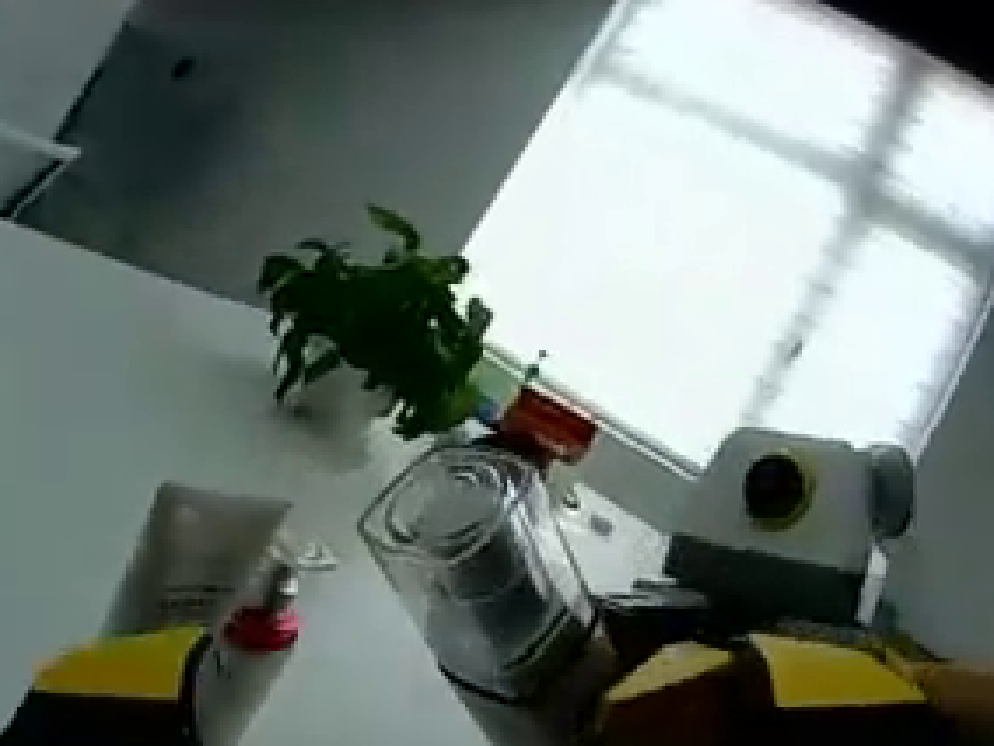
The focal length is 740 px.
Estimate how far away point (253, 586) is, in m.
0.274
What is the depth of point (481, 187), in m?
2.765
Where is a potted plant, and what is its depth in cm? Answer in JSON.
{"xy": [376, 334], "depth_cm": 104.3}
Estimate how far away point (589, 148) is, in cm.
272.5
